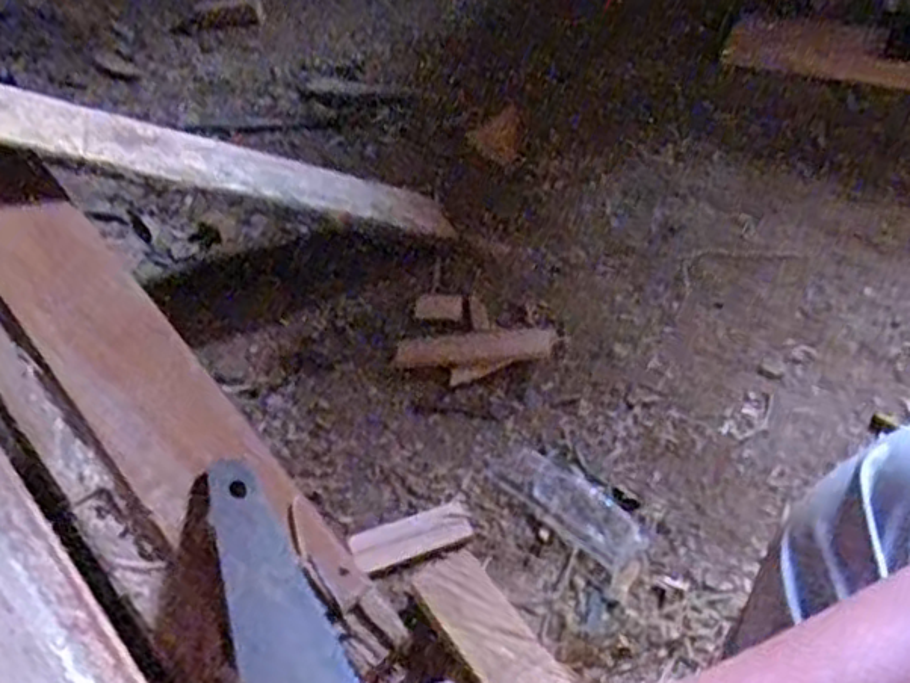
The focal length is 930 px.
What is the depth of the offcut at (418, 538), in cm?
71.0
